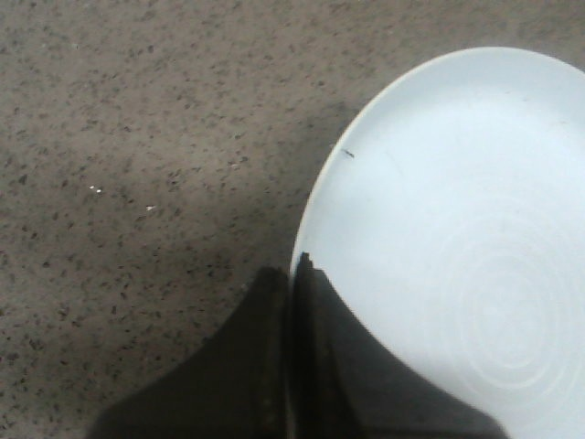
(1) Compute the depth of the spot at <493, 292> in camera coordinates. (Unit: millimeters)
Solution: 173mm
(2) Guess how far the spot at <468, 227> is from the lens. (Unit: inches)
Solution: 6.9in
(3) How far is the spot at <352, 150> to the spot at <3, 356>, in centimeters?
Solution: 15.1cm
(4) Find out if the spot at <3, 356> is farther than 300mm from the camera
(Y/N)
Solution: N
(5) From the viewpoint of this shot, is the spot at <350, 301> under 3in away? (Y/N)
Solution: N
